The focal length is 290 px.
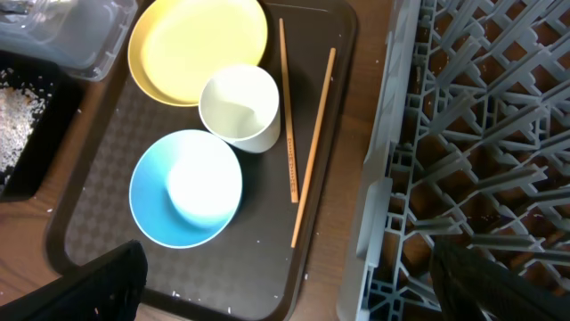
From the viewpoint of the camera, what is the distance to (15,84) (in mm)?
409

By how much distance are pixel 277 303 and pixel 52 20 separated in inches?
15.83

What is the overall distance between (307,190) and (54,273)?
1.010 ft

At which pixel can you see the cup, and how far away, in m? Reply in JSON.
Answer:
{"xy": [239, 107], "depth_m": 0.333}

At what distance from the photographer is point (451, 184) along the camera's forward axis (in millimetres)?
295

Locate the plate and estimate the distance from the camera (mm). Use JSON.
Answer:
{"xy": [187, 40], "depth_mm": 389}

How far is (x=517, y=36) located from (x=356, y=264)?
0.278 m

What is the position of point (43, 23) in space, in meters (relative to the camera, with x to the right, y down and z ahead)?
(-0.266, -0.151, 0.320)

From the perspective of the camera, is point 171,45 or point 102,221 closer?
point 102,221

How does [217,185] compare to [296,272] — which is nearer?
[296,272]

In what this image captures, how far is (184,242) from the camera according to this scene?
283mm

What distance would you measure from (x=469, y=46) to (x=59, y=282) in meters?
0.304

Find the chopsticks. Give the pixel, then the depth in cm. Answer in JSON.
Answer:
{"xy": [312, 152], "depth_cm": 32.7}

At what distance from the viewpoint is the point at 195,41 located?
0.387 metres

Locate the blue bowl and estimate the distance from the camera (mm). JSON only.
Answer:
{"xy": [185, 189], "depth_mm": 336}

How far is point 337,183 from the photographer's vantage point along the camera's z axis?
12.64 inches

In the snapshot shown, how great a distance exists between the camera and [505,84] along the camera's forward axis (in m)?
0.288

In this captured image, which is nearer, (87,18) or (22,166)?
(22,166)

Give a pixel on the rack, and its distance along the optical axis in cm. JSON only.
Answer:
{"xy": [463, 134], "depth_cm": 29.8}

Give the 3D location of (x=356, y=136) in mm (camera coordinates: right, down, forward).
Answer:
(85, -26, 331)

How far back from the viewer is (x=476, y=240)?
0.880 ft

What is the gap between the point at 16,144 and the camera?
0.383 metres
